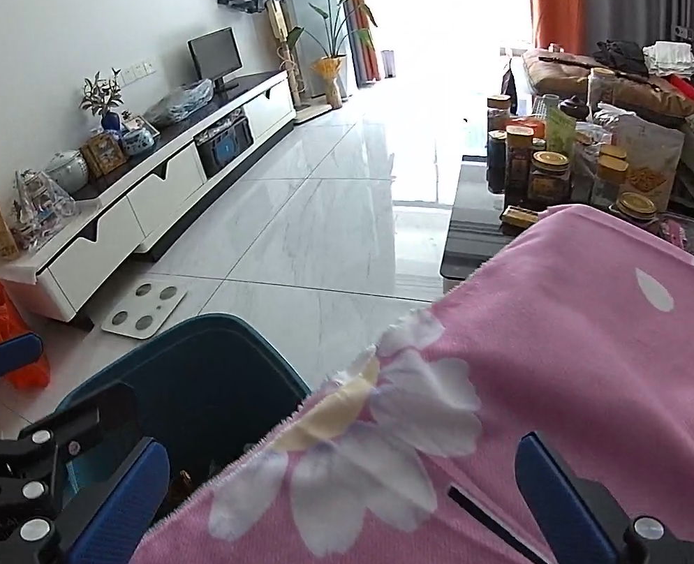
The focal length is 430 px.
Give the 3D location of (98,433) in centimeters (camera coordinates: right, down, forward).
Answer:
(-9.0, 5.3, 12.9)

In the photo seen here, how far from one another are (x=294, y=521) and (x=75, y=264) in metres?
1.524

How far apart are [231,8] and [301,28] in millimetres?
524

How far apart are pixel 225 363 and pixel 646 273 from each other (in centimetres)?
33.9

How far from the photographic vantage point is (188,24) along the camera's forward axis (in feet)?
6.974

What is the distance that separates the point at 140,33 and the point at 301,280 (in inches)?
65.09

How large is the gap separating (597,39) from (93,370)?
3.748m

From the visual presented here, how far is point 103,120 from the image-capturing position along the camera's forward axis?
1.650 meters

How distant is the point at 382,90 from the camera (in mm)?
3281

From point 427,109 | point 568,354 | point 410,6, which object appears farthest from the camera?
point 410,6

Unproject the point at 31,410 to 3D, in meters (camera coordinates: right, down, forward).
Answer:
(-1.094, 0.416, 1.135)

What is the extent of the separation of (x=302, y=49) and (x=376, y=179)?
5.157 feet

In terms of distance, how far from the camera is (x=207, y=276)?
1600mm

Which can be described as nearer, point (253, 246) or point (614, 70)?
point (253, 246)

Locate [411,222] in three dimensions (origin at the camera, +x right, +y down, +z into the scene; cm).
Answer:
(25.6, -24.0, 168.9)

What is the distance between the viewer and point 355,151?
2.332m

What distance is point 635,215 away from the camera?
680 mm

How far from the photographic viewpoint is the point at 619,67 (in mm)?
1943

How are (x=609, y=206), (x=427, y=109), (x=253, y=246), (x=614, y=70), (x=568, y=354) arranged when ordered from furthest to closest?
(x=427, y=109) > (x=614, y=70) > (x=253, y=246) > (x=609, y=206) > (x=568, y=354)

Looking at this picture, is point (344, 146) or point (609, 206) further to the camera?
point (344, 146)

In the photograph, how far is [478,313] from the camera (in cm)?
21.9

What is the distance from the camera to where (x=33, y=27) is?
1208mm

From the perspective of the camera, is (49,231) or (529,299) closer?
(529,299)
